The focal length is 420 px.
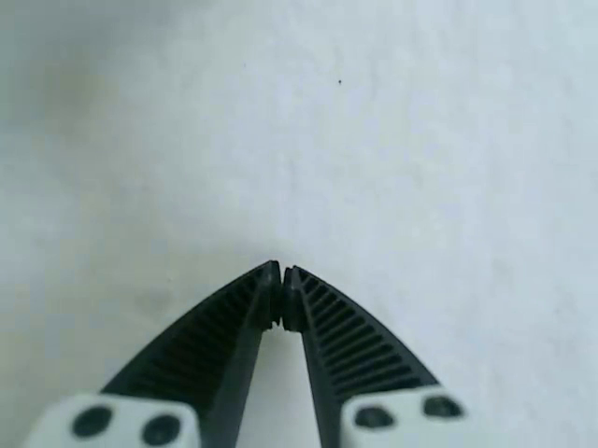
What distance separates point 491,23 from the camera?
0.463ft

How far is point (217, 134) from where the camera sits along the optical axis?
0.486 ft

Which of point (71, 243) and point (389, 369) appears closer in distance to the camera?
point (389, 369)

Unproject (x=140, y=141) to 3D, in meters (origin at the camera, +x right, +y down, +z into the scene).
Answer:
(-0.054, -0.027, 0.150)

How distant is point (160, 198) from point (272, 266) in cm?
5.1

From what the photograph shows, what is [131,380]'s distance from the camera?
86 millimetres

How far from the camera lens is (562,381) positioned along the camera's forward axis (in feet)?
0.429

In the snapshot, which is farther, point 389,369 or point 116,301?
point 116,301

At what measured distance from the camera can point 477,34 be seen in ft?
0.464

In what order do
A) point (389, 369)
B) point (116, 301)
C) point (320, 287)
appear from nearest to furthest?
point (389, 369) < point (320, 287) < point (116, 301)

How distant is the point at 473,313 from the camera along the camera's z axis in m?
0.135

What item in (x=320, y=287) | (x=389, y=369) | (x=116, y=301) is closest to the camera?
(x=389, y=369)

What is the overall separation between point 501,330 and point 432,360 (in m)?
0.023

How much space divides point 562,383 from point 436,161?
7.9cm

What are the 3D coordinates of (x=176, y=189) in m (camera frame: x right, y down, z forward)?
(-0.041, -0.010, 0.148)

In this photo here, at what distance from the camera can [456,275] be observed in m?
0.137

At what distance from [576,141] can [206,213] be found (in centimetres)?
12.3

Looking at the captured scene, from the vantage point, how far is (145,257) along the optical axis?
0.483ft

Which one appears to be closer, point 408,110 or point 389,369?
point 389,369

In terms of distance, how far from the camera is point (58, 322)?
0.148 m

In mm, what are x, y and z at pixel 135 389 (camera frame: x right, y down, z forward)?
(-31, 34, 84)

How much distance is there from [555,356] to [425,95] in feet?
0.302

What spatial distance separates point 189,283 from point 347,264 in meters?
0.054
